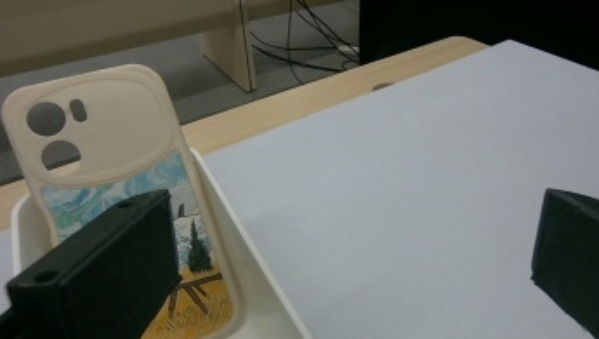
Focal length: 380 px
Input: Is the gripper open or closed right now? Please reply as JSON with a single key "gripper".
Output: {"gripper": "open"}
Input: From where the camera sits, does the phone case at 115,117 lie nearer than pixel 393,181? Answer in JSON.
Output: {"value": true}
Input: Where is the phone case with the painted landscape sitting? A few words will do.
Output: In the white container
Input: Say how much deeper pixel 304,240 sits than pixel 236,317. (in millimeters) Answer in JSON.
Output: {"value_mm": 59}
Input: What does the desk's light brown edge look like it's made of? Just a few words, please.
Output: Wood or wood-look laminate
